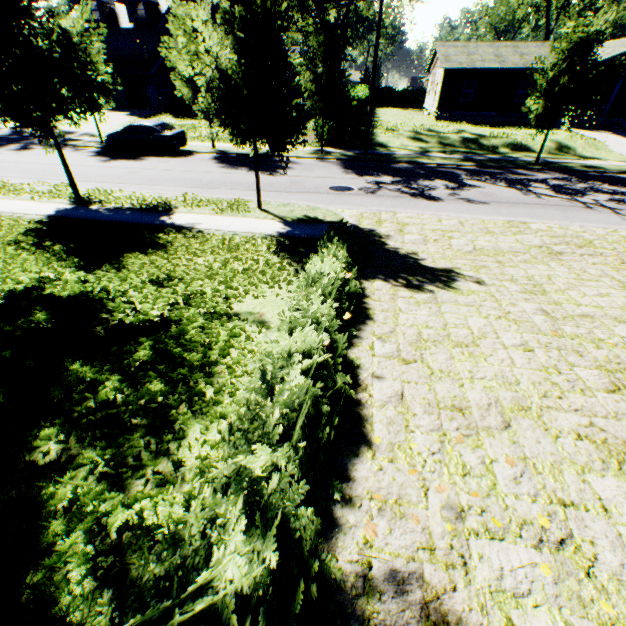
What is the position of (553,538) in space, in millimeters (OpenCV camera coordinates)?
(1888, 1769, 2541)

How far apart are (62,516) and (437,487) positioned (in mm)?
2868

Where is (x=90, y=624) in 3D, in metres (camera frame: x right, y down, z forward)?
(-1.27, 1.77, 1.83)

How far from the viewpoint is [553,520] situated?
8.73 feet

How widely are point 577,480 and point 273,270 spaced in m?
5.71

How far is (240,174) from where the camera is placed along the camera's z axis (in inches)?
605

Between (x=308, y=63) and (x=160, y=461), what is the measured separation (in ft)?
62.9

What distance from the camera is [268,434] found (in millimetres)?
2801

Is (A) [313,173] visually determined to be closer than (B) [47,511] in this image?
No

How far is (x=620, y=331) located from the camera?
5.30m

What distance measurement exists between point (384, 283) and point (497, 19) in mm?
89347

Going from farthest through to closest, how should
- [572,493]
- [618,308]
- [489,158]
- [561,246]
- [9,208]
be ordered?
[489,158], [9,208], [561,246], [618,308], [572,493]

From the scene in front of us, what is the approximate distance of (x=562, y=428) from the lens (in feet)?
11.5

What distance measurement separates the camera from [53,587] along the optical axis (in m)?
1.97

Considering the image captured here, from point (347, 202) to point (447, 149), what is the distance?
1474 centimetres

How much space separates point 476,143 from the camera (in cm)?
2283

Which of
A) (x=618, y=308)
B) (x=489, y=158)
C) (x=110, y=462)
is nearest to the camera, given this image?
(x=110, y=462)

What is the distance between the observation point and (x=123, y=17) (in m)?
32.2

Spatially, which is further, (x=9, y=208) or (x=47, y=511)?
(x=9, y=208)

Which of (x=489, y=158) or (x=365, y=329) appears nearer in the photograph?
(x=365, y=329)

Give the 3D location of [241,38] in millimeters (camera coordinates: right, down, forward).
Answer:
(-1633, -6271, 7238)

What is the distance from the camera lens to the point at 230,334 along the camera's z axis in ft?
14.7

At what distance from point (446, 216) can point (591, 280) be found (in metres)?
4.74
